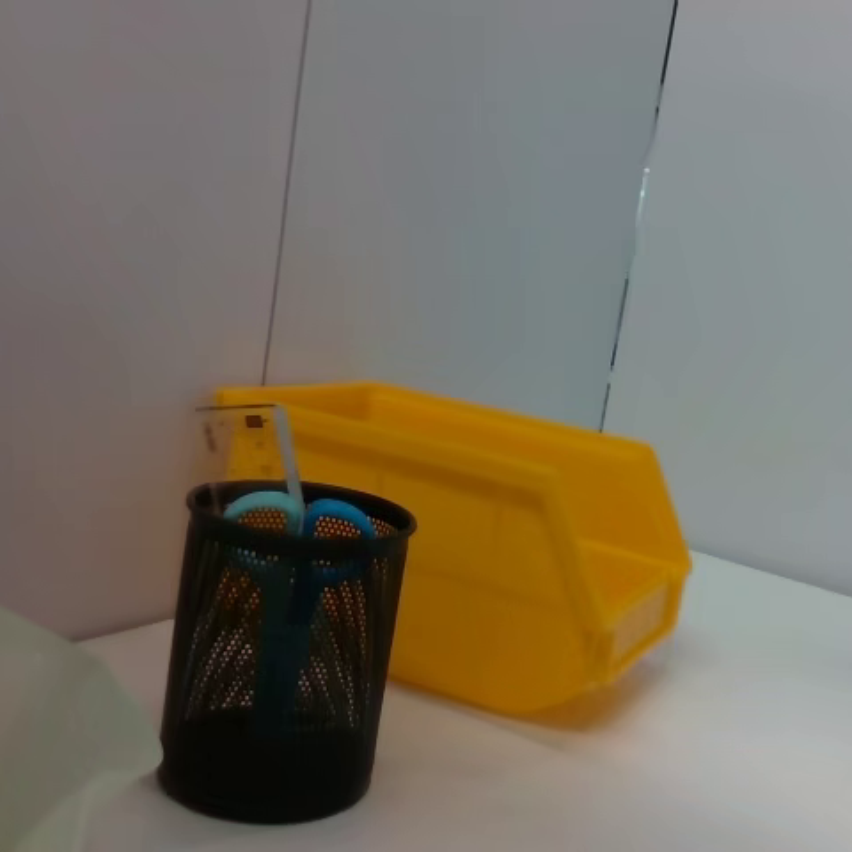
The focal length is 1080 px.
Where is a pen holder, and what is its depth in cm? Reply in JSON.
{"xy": [281, 657], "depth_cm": 37.2}
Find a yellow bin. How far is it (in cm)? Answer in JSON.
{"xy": [512, 551], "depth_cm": 47.9}
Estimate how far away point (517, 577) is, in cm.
48.0
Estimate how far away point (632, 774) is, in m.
0.47
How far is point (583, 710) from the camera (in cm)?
52.4
